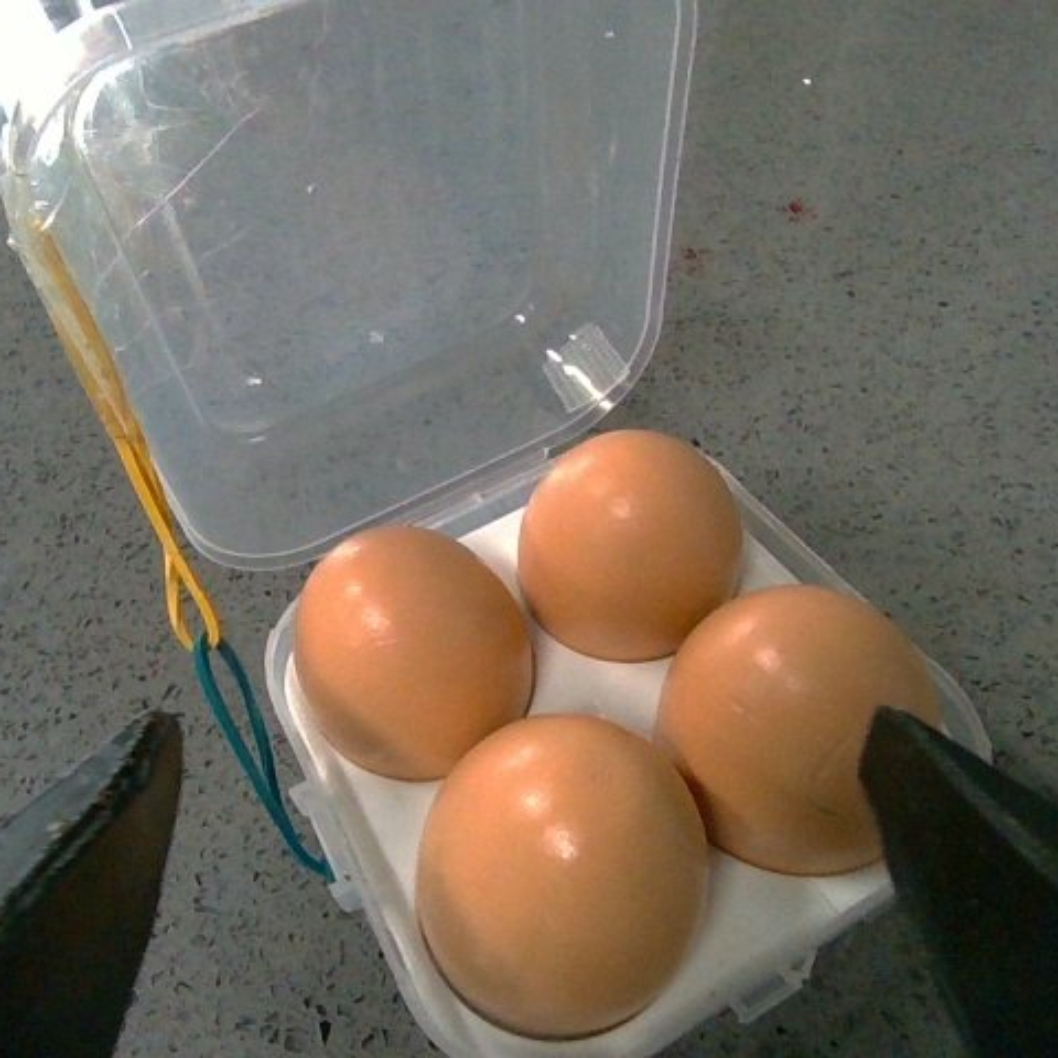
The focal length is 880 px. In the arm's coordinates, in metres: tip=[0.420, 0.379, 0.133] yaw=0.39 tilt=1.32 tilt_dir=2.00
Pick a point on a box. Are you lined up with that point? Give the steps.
Box: at (728, 968)
Spot straight below the gripper: (513, 804)
Gap right in the picture: about 0.026 m
Gap up in the picture: about -0.012 m
Picture right, in the arm's axes = (cos(yaw), sin(yaw)) = (cos(0.39), sin(0.39)) = (0.925, 0.380)
Picture up, in the arm's axes = (-sin(yaw), cos(yaw)) = (-0.380, 0.925)
Move = gap right * picture right + gap up * picture up = 0.026 * (0.925, 0.380) + (-0.012) * (-0.380, 0.925) = (0.029, -0.001) m
Target = tip + move = (0.420, 0.379) + (0.029, -0.001) = (0.449, 0.378) m
Distance to move = sqrt(0.029^2 + (-0.001)^2) = 0.029 m
Lined up (within 0.02 m)? 0.029 >= 0.02, so no
